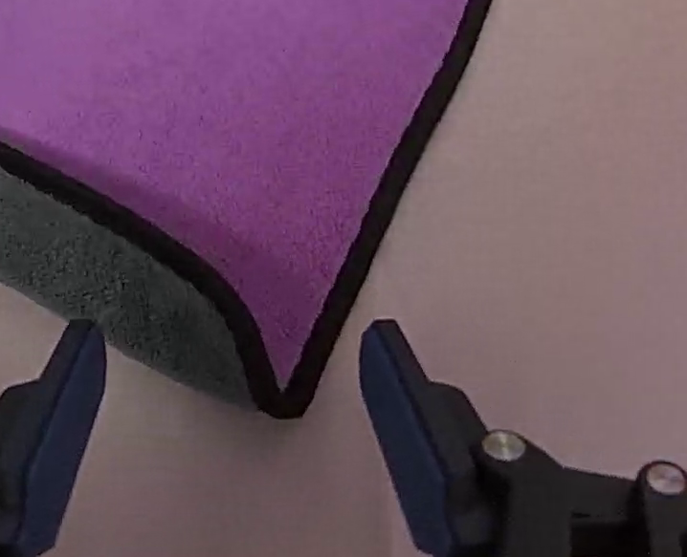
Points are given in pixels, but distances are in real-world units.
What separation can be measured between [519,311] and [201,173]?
103mm

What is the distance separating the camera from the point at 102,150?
0.172 m

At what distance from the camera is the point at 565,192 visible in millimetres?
174

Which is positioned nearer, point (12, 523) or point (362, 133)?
point (12, 523)

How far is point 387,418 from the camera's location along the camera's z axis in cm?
10.7

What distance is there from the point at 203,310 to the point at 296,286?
0.104 feet

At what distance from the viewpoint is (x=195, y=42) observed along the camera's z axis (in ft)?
0.599

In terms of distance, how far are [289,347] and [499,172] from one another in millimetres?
83

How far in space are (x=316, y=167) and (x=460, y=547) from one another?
12.3cm

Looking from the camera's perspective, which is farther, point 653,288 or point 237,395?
point 653,288

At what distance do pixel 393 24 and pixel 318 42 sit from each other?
0.027 m

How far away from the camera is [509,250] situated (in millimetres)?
169

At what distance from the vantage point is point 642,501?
0.076m

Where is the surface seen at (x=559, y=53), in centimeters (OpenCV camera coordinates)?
(7.9, -7.5, 18.6)

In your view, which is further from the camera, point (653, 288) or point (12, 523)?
point (653, 288)

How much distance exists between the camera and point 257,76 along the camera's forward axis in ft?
0.588

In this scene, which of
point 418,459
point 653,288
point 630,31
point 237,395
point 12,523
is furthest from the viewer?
point 630,31

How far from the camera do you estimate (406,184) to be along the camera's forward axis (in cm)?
17.4

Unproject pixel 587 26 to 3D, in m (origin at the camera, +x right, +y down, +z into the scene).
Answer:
(0.094, -0.088, 0.190)

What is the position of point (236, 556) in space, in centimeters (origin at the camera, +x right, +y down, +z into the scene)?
(-2.6, 7.9, 14.9)

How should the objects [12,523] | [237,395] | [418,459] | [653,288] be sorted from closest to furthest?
[12,523] → [418,459] → [237,395] → [653,288]

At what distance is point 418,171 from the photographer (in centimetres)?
17.5

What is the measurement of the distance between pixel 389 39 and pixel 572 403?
12.8cm
